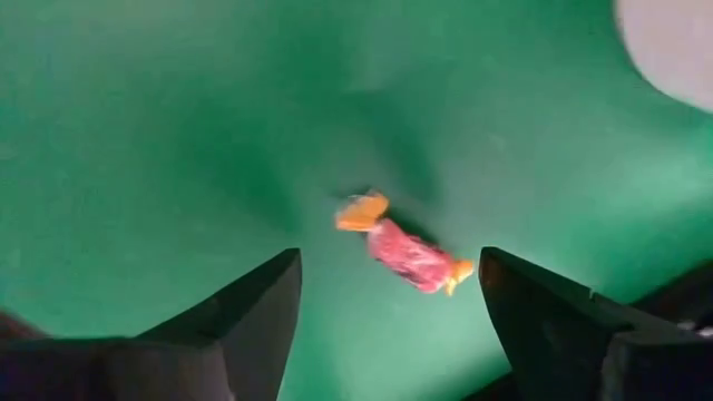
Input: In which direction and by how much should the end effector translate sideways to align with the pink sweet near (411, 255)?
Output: right: 0.2 inches
